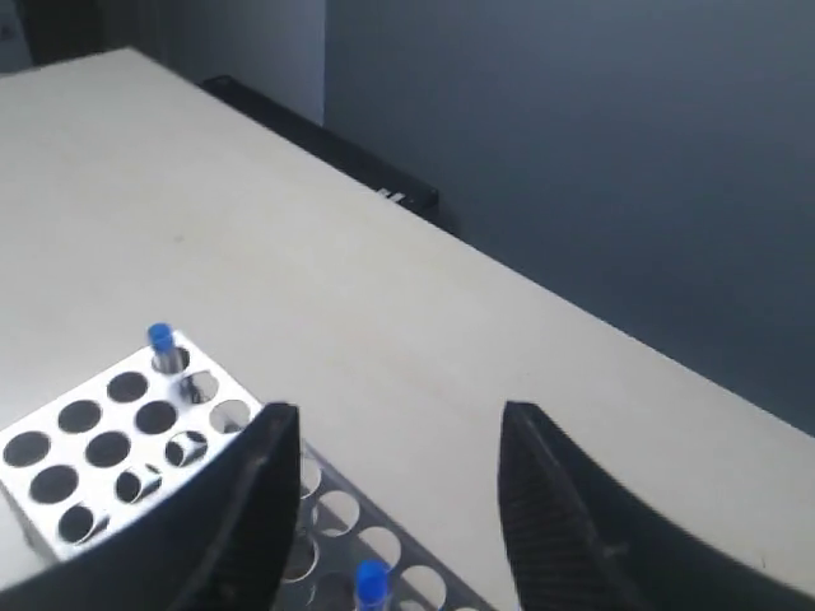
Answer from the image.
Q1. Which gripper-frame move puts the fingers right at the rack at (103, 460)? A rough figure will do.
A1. Using the gripper's own axes, the move from the fingertips to the rack at (103, 460) is 0.14 m left, 0.12 m down and 0.15 m forward.

